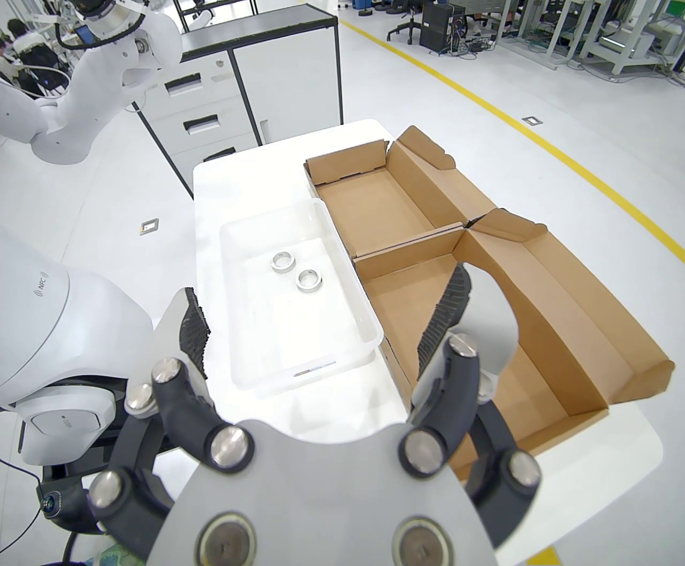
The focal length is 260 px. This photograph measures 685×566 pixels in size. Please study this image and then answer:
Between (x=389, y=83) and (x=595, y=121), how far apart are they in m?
1.82

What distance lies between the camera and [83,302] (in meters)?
0.38

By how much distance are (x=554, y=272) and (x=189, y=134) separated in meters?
1.22

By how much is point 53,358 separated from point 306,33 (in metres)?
1.09

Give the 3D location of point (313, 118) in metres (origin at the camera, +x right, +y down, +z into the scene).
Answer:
(-0.074, -0.634, 1.058)

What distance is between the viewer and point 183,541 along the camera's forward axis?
0.149 feet

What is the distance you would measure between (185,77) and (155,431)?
3.688 feet

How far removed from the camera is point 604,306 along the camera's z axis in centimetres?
43.8

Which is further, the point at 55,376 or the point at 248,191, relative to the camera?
the point at 248,191

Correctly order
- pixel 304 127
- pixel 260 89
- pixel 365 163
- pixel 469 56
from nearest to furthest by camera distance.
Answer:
1. pixel 365 163
2. pixel 260 89
3. pixel 304 127
4. pixel 469 56

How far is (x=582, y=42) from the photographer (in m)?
2.53

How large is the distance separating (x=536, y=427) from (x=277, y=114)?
1.18 meters

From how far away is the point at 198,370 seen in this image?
8.9 centimetres

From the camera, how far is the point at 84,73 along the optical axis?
0.35 m

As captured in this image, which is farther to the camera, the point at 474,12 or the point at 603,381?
the point at 474,12

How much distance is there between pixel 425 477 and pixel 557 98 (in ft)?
10.68

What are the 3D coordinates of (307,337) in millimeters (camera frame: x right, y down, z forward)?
(-42, 109, 436)

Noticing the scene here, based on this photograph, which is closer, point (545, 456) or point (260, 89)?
point (545, 456)

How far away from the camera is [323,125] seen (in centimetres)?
108.9

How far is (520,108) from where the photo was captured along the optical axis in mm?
2051

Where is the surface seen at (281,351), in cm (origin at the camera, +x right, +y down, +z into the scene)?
(-8.4, 13.0, 42.7)

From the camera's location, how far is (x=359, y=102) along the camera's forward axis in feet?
7.80

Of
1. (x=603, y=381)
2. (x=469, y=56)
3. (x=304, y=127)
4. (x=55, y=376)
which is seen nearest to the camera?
(x=603, y=381)
